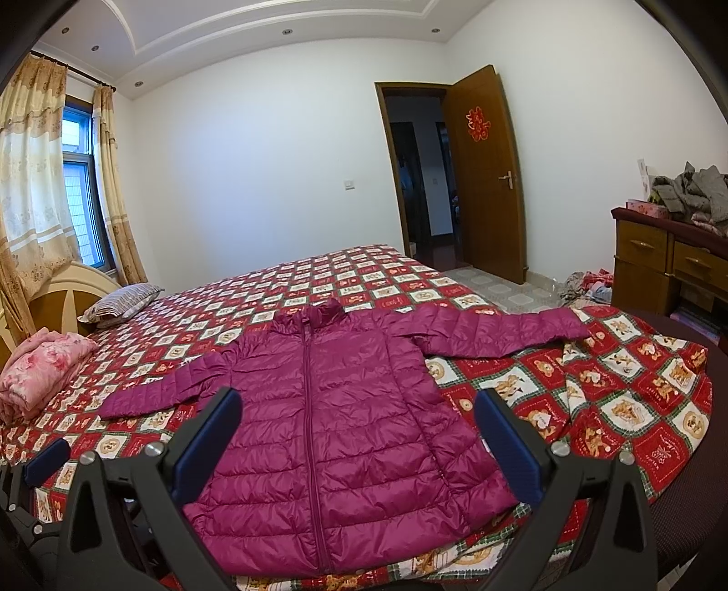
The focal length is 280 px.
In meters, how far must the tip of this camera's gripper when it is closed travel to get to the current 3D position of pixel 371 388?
0.302

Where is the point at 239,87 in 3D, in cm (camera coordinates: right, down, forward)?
(-107.9, -206.9, 179.9)

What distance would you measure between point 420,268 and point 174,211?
2.265m

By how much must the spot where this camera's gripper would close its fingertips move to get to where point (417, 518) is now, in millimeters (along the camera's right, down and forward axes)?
(64, 183, 101)

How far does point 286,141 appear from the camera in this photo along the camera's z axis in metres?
2.106

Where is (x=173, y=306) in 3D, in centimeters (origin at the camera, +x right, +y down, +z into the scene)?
(-97.2, -2.6, 126.3)

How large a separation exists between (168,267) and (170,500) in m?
2.783

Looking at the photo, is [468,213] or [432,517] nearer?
[432,517]

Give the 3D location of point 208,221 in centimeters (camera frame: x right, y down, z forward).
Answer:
(-132.6, -80.3, 216.7)

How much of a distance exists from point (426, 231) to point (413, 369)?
4.099 meters

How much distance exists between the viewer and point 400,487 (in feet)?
0.866

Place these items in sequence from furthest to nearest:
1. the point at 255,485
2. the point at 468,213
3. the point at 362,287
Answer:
the point at 468,213
the point at 362,287
the point at 255,485

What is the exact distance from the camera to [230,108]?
6.096ft

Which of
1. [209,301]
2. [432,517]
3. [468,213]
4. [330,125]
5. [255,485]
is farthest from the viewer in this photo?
[468,213]

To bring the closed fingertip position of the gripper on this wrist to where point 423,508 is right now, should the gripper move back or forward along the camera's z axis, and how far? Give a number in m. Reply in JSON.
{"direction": "forward", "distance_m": 0.112}

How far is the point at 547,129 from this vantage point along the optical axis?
4.449ft

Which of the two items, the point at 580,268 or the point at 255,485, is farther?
the point at 580,268

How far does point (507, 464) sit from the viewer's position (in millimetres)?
82

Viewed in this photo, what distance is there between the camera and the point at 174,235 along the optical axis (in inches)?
83.07

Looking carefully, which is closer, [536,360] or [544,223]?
[536,360]

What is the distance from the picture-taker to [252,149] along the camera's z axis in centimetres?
206.2

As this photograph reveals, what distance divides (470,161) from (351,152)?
3.872ft

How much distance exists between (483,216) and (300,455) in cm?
281.6

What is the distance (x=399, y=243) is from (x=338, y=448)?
8.263 feet

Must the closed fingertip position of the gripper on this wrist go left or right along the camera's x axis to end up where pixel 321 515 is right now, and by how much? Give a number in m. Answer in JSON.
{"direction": "left", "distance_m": 0.038}

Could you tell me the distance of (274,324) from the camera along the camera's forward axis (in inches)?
27.39

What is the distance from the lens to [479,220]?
2.584 meters
